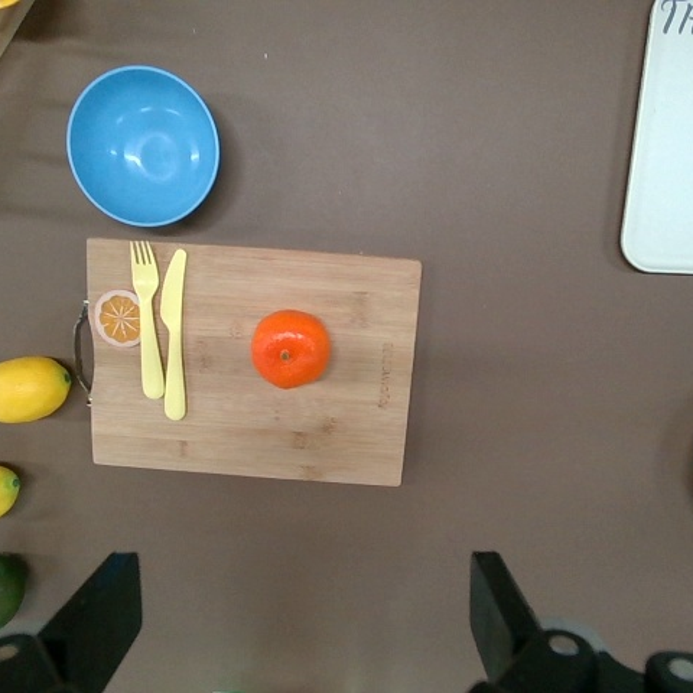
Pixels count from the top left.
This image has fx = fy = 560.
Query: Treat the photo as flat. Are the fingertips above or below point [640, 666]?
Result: Above.
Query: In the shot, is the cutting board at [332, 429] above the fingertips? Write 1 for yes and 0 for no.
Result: 1.
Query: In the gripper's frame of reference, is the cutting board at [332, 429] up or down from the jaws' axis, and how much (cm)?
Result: 5.4 cm down.
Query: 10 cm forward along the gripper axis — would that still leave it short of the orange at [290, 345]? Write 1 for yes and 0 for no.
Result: 1
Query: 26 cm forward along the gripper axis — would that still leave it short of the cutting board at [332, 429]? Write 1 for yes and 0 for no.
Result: 1
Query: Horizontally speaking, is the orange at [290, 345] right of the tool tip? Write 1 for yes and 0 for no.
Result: 0
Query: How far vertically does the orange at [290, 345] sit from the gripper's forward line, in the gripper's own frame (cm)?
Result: 3.8 cm up.
